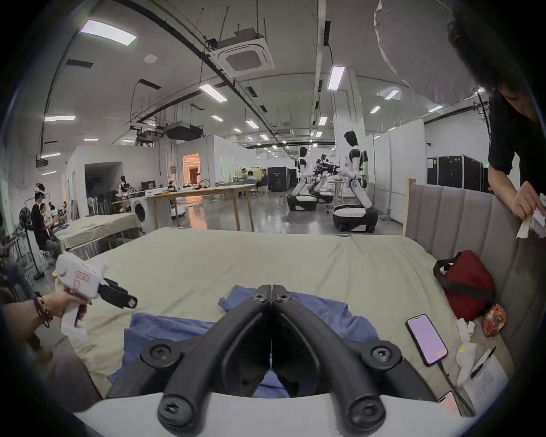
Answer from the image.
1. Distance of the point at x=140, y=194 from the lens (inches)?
87.4 inches
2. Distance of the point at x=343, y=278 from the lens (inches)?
20.9 inches
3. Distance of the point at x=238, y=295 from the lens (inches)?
18.3 inches
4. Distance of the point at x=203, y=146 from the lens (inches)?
262.0 inches
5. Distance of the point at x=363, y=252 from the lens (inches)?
27.5 inches
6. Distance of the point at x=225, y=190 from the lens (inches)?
74.3 inches
